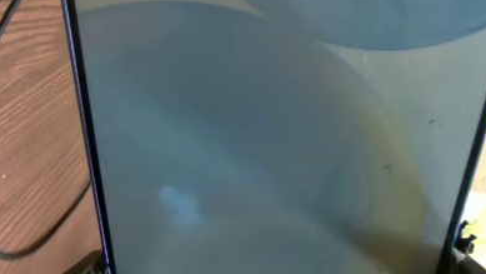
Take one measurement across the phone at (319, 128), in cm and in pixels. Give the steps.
Real size ≈ 7.6 cm
Endpoints: (84, 128), (485, 128)
Apparent size = 485 - 84 = 401 px
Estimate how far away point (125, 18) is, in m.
0.07
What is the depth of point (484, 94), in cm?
7.3
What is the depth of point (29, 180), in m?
0.33
